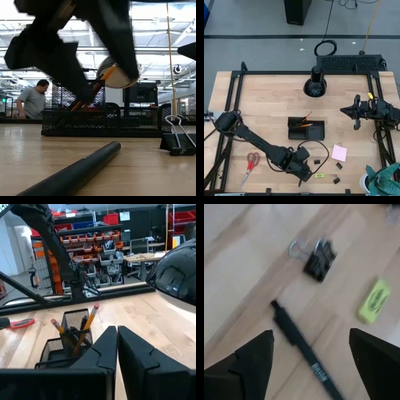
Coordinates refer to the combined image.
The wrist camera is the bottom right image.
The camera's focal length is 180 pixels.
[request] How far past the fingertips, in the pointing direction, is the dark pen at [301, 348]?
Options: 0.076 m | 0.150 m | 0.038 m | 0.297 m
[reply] 0.038 m
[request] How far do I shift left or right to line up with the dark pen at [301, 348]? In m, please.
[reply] left: 0.004 m
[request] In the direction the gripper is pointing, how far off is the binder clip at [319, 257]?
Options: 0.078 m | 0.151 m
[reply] 0.078 m
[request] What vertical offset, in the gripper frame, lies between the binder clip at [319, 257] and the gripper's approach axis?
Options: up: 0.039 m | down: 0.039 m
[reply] up: 0.039 m
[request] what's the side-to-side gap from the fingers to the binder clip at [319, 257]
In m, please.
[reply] right: 0.014 m
